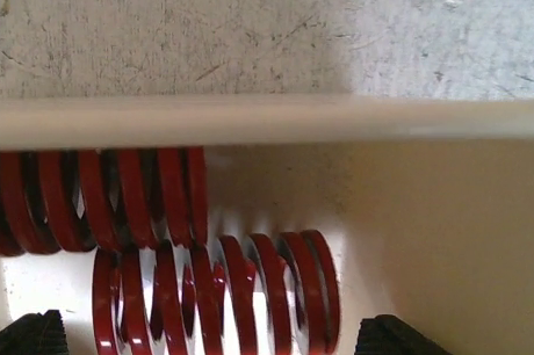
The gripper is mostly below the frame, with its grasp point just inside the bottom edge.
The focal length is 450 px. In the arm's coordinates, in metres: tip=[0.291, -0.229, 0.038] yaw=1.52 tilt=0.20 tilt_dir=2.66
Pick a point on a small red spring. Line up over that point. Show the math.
Small red spring: pixel (131, 335)
Where the gripper would land: (216, 340)
Error right in the picture ≈ -0.017 m
Error up in the picture ≈ 0.001 m
Picture right, in the arm's axes = (cos(yaw), sin(yaw)) = (cos(1.52), sin(1.52)) = (0.051, 0.999)
Picture up, in the arm's axes = (-sin(yaw), cos(yaw)) = (-0.999, 0.051)
Move = error right × picture right + error up × picture up = -0.017 × (0.051, 0.999) + 0.001 × (-0.999, 0.051) = (-0.002, -0.017) m
Goal = tip + move = (0.291, -0.229) + (-0.002, -0.017) = (0.289, -0.246) m
Length of the move = √((-0.002)² + (-0.017)²) = 0.017 m
Lined up already (within 0.02 m)? 0.017 < 0.02, so yes
